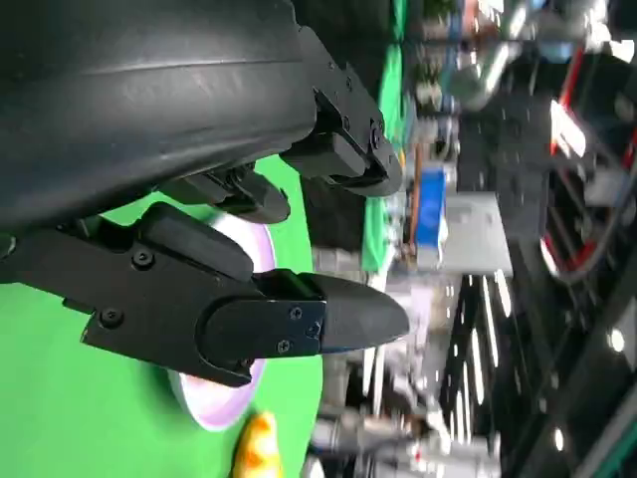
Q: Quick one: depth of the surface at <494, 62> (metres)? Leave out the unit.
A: 1.45
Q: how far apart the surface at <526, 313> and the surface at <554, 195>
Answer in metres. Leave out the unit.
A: 1.81
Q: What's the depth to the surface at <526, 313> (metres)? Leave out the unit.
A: 5.49
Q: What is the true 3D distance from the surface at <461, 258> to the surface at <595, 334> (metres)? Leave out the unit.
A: 3.52
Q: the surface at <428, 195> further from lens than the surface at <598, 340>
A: no
